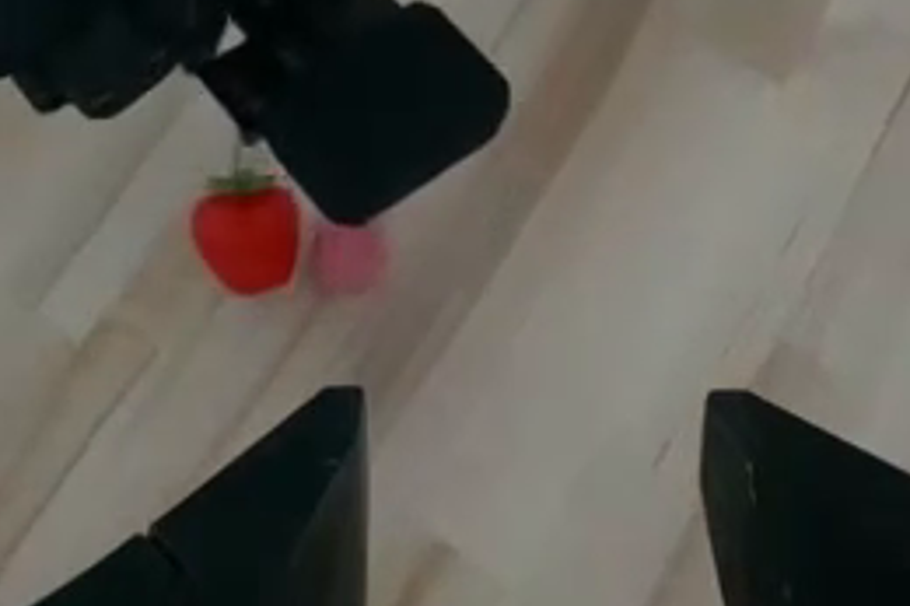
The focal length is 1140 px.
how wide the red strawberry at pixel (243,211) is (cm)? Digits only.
3.8
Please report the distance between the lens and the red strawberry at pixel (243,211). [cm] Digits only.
41.6
